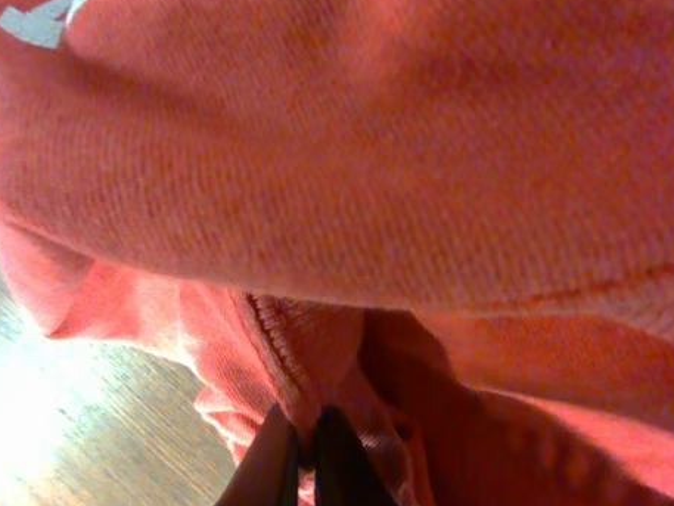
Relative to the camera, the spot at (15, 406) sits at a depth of 0.205 meters.
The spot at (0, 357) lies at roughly 0.200 meters from the camera.
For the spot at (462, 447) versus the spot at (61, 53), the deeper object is the spot at (462, 447).
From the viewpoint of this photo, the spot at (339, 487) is 0.061 meters away.
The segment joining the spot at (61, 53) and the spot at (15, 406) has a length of 0.201 meters.
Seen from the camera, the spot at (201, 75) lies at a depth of 0.060 meters.
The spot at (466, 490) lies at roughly 0.137 meters from the camera.
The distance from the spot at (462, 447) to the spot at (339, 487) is 0.085 meters.
